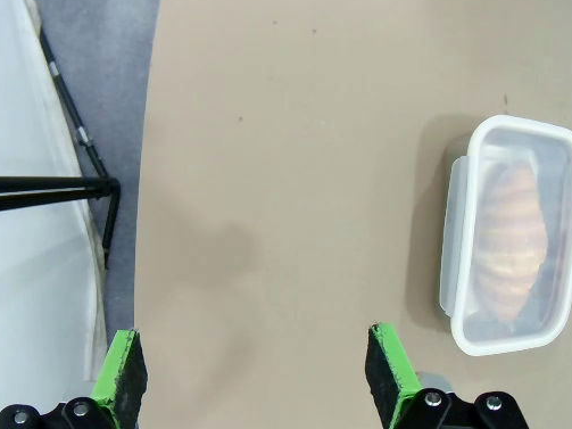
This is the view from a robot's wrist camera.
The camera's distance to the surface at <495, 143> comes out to fourteen inches.
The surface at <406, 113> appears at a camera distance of thirteen inches.
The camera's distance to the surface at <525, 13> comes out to thirteen inches.
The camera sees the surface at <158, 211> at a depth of thirteen inches.
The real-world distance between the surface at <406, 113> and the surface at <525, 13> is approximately seven inches.
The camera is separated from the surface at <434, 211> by fourteen inches.
